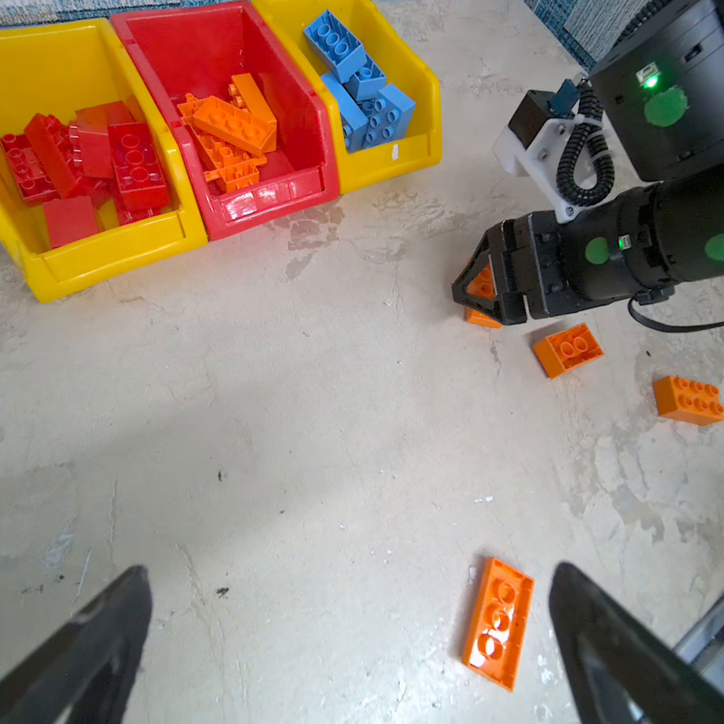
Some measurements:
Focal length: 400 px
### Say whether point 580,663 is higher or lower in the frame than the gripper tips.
lower

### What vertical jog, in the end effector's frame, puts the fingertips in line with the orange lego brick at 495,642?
18.5 centimetres down

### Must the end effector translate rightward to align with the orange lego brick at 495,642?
yep

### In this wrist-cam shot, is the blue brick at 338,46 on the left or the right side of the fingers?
left

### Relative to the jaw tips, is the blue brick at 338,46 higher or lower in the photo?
higher

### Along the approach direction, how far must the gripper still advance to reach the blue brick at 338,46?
~40.3 centimetres

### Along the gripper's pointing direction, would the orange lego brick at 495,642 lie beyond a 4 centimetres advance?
yep

